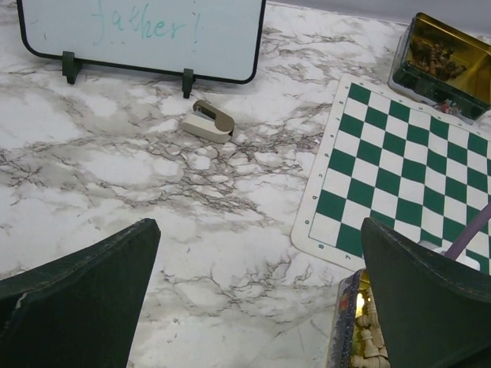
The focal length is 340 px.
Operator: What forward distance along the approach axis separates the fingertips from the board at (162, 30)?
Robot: 14.1 in.
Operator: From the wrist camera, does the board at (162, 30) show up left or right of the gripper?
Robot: Left.
